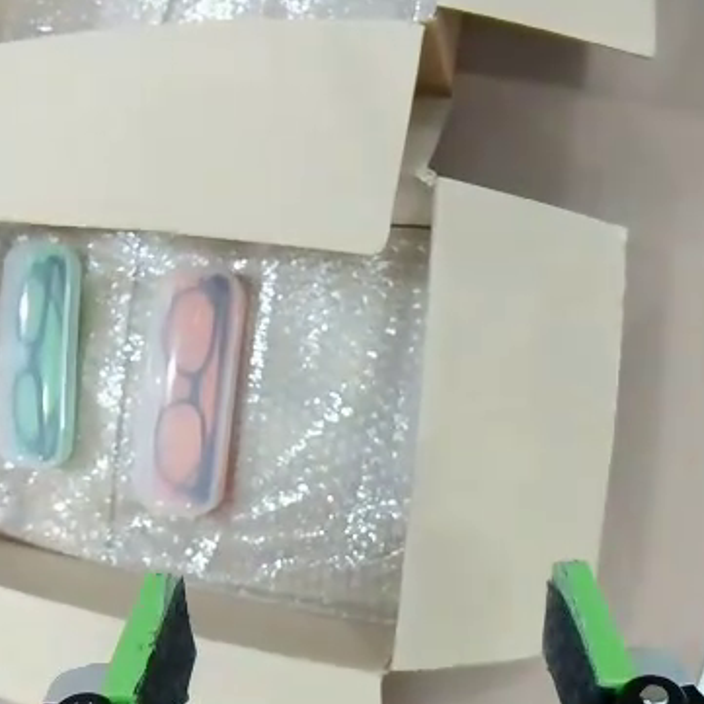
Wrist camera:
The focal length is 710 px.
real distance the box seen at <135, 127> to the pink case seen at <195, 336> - 14.9 centimetres
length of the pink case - 16.7 centimetres
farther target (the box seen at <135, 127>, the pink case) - The pink case
